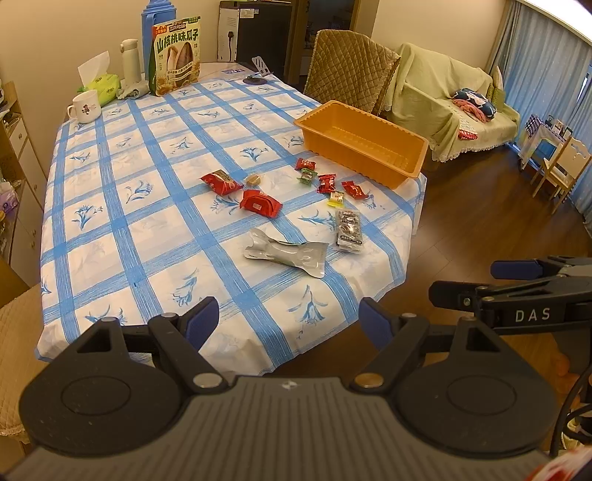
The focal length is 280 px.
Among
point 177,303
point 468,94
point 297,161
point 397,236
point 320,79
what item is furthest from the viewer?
point 468,94

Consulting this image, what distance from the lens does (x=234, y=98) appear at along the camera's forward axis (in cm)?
74.0

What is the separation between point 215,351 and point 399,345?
10.55 inches

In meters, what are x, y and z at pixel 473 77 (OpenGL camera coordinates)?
(2.282, 1.932, -2.414)

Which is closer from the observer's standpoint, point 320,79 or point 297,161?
point 297,161

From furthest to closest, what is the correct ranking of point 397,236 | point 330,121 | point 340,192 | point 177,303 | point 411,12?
point 411,12 > point 330,121 > point 340,192 > point 397,236 > point 177,303

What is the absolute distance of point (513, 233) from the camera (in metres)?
1.721

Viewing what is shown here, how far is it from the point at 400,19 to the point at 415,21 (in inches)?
8.82

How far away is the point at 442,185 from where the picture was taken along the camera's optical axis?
6.342ft

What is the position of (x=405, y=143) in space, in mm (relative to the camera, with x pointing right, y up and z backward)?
(286, 222, -608)

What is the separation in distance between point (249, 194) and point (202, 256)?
12.8 centimetres

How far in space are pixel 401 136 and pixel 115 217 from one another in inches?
25.10

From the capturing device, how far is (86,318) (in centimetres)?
27.9

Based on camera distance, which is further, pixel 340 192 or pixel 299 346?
pixel 340 192

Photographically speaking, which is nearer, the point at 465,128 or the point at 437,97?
the point at 465,128

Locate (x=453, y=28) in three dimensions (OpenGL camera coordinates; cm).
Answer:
(183.1, 229.1, -200.3)

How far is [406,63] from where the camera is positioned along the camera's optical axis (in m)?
1.756

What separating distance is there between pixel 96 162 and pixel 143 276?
0.346 metres

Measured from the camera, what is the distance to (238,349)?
300mm

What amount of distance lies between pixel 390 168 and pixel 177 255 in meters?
0.400

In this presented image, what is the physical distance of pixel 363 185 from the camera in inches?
20.63

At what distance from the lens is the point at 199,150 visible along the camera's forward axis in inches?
21.17

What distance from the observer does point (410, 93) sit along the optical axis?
181.4 cm
